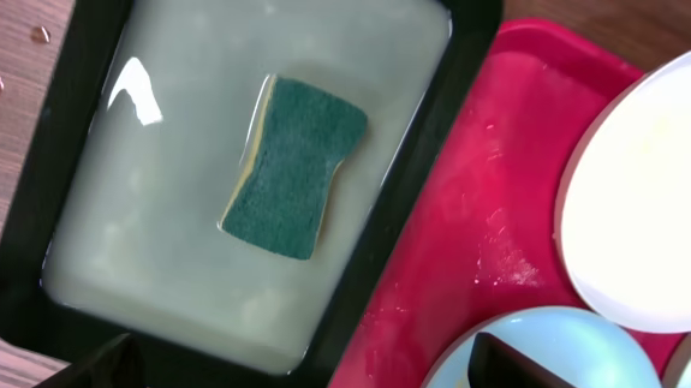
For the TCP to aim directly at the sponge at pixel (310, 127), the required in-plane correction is 0.2 cm to the right and 2.4 cm up.
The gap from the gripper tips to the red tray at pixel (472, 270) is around 20.1 cm.
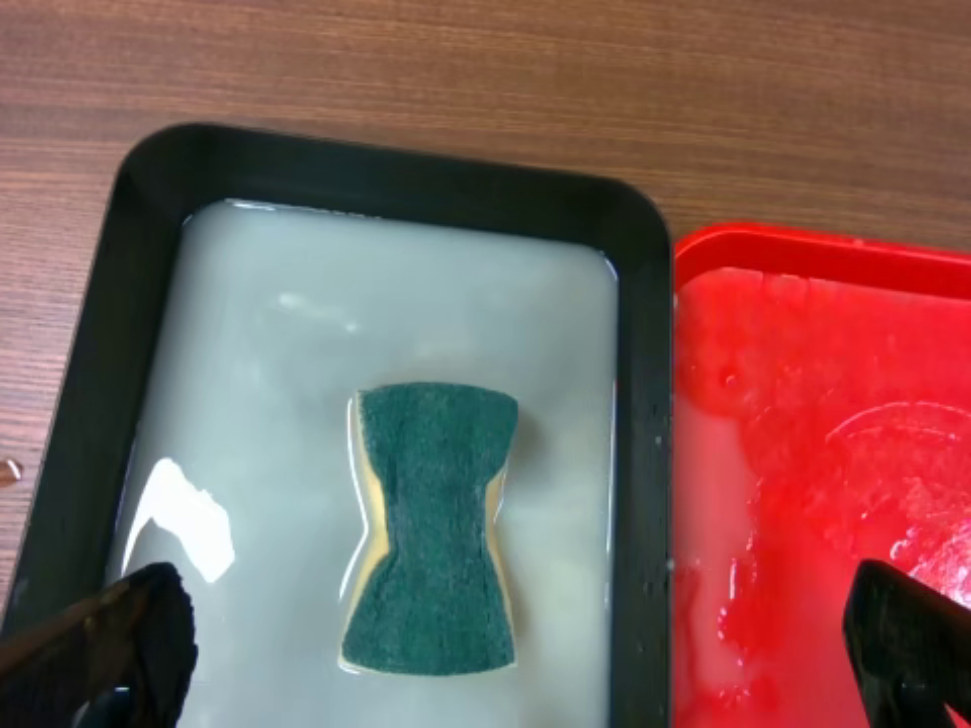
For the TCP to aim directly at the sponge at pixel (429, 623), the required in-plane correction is 2.6 cm to the left and 8.4 cm down.
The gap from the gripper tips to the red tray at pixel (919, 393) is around 24.8 cm.
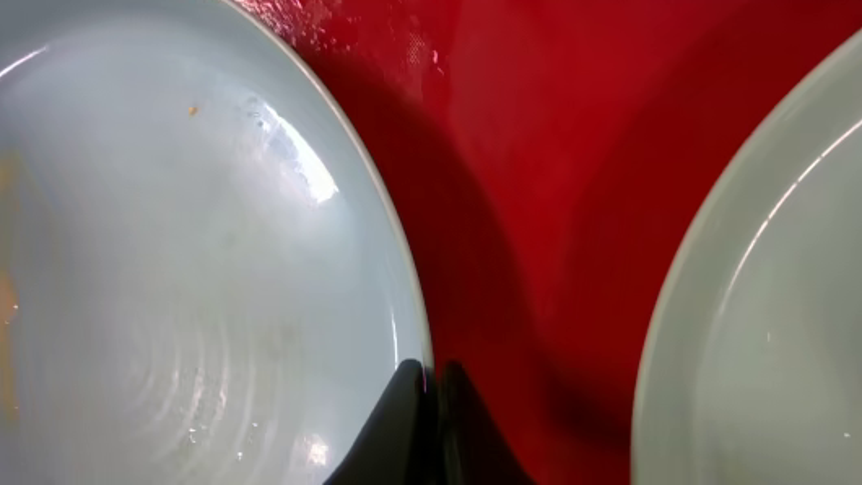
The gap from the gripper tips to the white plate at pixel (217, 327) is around 6.0 cm.
